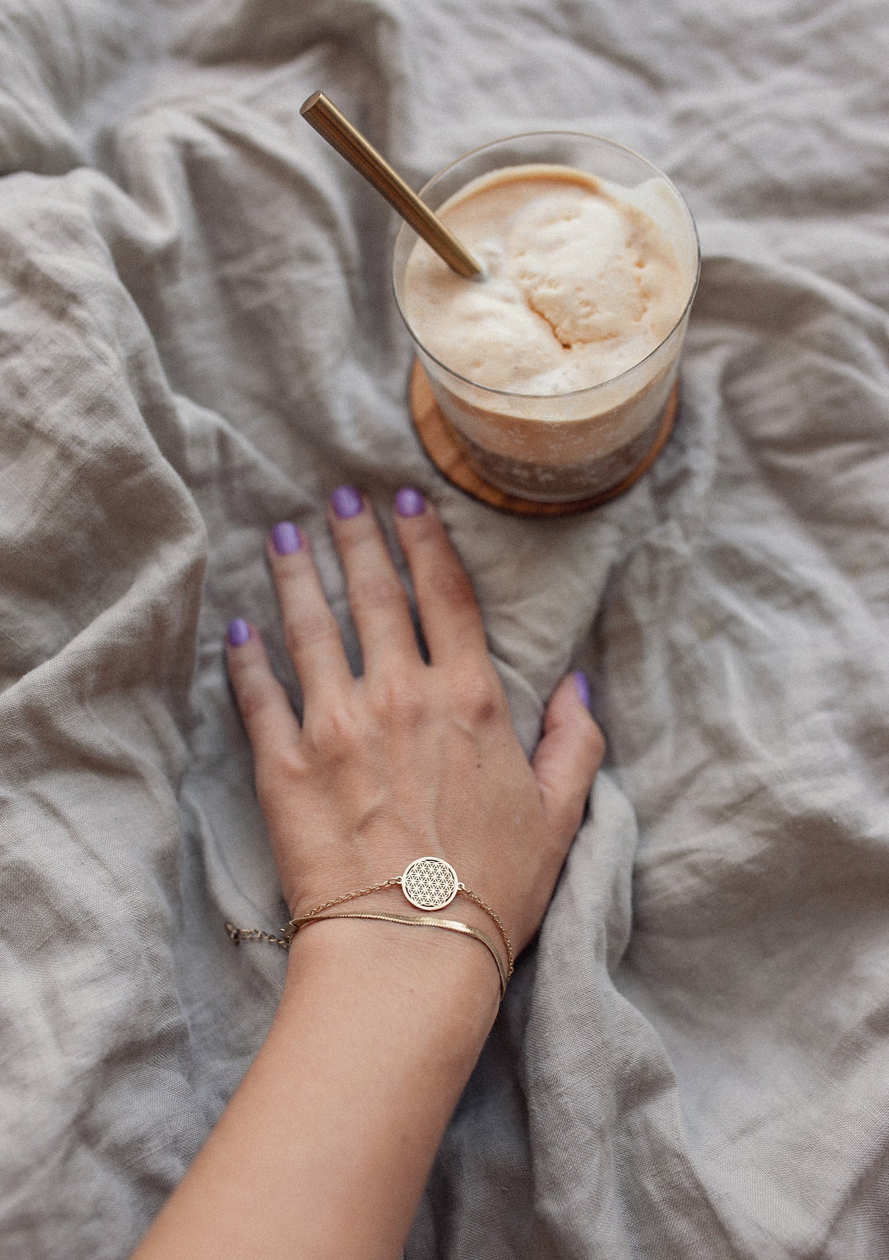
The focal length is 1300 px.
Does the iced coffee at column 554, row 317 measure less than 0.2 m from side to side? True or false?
true
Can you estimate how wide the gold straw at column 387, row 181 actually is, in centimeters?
0.7 cm
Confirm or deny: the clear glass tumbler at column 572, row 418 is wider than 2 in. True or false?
true
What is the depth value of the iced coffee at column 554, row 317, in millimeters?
345 mm
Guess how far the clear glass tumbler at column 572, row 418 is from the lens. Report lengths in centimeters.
34.0 cm
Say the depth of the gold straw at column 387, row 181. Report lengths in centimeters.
33.0 cm
